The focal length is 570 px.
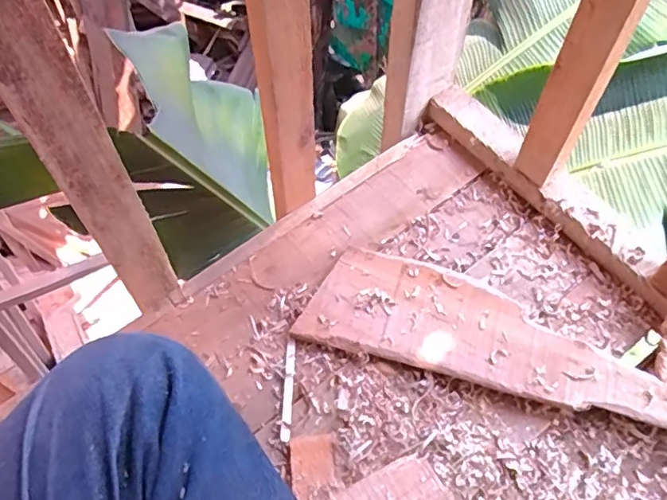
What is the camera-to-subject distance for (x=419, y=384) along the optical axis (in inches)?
23.14

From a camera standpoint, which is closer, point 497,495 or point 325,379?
point 497,495

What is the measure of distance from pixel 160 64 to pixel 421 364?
0.669 m

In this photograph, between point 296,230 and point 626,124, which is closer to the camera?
point 296,230

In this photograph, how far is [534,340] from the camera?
57.7cm

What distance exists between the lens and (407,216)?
0.696 metres

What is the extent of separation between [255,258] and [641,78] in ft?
3.642

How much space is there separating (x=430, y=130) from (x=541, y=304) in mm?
290

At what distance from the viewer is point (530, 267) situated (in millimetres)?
657

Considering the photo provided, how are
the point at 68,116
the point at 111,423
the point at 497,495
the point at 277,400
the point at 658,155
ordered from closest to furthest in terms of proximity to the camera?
the point at 111,423
the point at 68,116
the point at 497,495
the point at 277,400
the point at 658,155

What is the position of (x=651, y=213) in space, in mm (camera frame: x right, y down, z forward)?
(693, -79, 1236)

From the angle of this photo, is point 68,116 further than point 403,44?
No

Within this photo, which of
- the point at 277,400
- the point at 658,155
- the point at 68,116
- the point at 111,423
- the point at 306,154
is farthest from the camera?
the point at 658,155

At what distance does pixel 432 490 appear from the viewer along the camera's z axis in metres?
0.381

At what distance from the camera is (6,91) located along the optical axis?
14.87 inches

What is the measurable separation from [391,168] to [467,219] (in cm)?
12.0

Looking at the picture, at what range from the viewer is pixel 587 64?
532 millimetres

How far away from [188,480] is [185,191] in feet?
2.460

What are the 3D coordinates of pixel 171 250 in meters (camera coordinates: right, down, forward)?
(-0.334, 0.001, 1.170)

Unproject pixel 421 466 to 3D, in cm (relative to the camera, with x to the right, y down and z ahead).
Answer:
(6.1, 15.0, 39.2)

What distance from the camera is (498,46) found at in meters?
1.615

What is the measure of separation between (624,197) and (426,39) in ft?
2.757

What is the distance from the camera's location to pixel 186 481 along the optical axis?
0.347m
